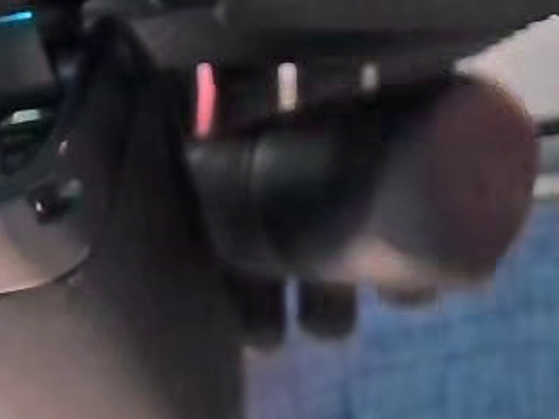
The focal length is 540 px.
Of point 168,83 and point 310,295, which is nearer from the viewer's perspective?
point 168,83

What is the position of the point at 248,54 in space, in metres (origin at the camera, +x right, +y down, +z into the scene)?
(-0.004, -0.020, 0.074)

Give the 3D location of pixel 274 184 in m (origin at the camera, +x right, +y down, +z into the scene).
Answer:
(-0.001, -0.004, 0.079)

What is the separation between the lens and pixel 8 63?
6.3 cm

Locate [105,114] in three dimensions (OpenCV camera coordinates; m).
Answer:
(-0.021, -0.011, 0.065)

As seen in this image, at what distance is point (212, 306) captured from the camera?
87mm

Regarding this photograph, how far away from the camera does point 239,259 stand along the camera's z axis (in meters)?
0.086

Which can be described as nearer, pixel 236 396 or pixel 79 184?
pixel 79 184

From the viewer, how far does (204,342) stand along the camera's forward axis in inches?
3.40

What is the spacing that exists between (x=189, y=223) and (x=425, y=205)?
0.033 meters

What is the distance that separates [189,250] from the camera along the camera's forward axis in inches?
3.14

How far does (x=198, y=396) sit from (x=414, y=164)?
5.2cm

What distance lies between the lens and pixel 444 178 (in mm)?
70

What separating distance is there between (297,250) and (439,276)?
20 mm

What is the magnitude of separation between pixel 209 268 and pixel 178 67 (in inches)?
1.19

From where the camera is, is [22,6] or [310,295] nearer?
[22,6]

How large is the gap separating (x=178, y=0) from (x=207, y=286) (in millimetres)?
42

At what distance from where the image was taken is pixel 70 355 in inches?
2.93

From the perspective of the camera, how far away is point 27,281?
0.215 ft

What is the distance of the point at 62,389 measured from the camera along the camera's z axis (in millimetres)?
79

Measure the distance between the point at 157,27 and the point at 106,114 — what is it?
0.012 meters
